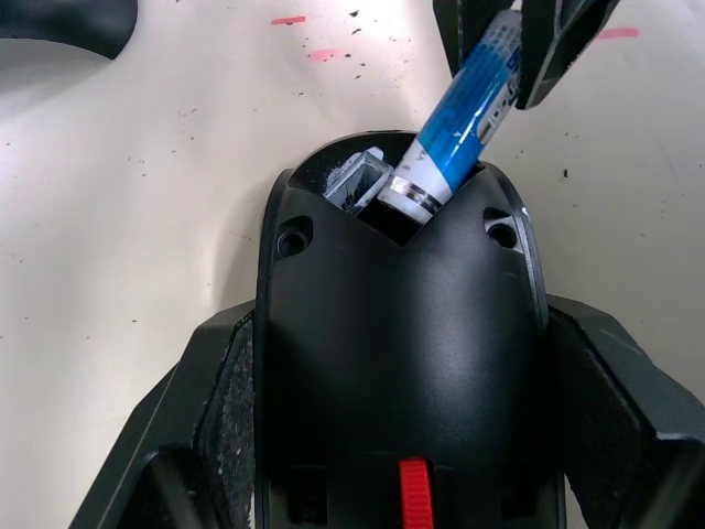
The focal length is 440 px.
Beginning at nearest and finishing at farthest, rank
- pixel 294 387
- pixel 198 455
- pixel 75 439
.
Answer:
pixel 198 455, pixel 294 387, pixel 75 439

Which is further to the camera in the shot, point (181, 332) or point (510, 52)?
point (181, 332)

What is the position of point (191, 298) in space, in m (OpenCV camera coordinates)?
(-0.041, 0.007, 0.109)

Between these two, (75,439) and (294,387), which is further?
(75,439)

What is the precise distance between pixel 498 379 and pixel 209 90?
0.118 meters

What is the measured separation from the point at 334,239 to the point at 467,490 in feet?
0.163

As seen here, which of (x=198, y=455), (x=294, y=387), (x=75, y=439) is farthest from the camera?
(x=75, y=439)

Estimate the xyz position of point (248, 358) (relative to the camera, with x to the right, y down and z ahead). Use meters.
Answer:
(-0.019, 0.016, 0.078)

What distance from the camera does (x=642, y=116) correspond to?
0.395 feet

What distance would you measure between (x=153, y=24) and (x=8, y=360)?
4.56 inches

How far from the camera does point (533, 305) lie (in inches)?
3.20

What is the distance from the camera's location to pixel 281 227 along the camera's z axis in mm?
88

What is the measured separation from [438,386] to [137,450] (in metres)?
0.048

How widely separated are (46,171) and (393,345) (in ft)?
0.389

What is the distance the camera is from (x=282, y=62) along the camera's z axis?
0.137 meters

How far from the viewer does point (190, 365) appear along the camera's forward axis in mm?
68

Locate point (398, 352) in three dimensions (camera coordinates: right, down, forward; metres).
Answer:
(0.008, 0.014, 0.078)

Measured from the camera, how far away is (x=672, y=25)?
13.1cm

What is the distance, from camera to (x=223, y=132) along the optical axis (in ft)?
0.419

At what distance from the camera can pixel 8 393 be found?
0.104 meters

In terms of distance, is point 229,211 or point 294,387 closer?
point 294,387

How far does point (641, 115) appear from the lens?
0.120m
